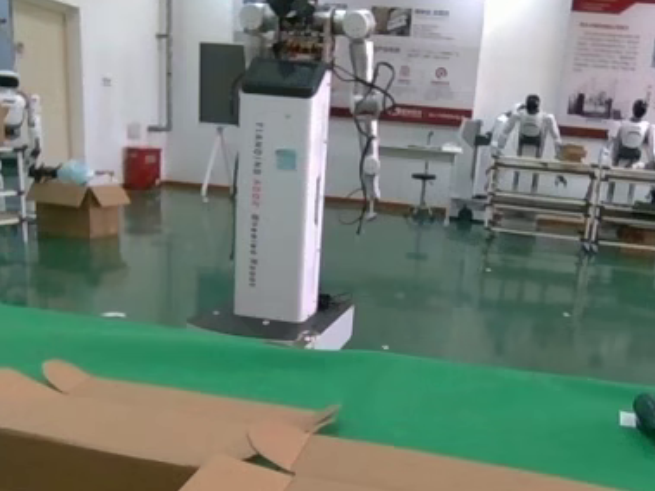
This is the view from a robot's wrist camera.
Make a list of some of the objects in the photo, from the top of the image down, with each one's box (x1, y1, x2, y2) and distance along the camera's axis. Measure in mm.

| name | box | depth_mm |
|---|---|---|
| white humanoid robot | [493, 95, 562, 190] | 6273 |
| brown cardboard box | [558, 143, 588, 163] | 6283 |
| red box | [123, 147, 162, 190] | 6840 |
| brown cardboard box | [28, 182, 130, 239] | 5147 |

